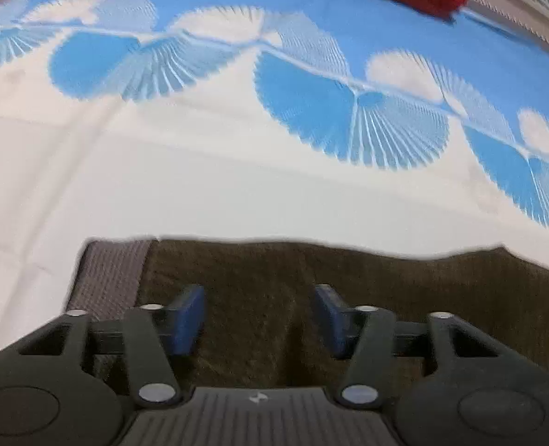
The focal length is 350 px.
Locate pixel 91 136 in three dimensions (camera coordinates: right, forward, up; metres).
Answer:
(-0.187, 0.312, 0.087)

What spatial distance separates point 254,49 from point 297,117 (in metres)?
0.15

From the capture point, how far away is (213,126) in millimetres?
347

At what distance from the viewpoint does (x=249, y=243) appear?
0.25m

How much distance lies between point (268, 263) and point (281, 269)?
0.40 inches

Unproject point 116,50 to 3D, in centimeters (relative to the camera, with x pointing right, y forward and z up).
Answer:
(-21.6, 39.8, 23.6)

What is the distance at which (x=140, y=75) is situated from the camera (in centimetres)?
37.3

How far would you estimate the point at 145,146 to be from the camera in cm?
31.7

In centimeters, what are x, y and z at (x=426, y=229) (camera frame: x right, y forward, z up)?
(15.4, 32.9, -0.7)

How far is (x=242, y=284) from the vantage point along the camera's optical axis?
0.741 feet

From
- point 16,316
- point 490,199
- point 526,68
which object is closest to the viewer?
point 16,316

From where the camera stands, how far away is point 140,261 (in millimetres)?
207

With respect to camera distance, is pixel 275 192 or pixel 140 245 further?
pixel 275 192

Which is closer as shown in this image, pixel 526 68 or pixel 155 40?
pixel 155 40

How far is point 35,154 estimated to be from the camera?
28.7 centimetres

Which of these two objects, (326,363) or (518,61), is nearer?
(326,363)

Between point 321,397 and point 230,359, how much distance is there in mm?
148

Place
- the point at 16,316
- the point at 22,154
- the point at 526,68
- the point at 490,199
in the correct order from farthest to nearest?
the point at 526,68
the point at 490,199
the point at 22,154
the point at 16,316

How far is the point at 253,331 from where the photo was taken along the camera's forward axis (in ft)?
0.70

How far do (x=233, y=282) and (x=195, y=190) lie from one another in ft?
0.36

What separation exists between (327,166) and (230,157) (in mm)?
99

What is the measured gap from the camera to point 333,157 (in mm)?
356

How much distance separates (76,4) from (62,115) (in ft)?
1.13
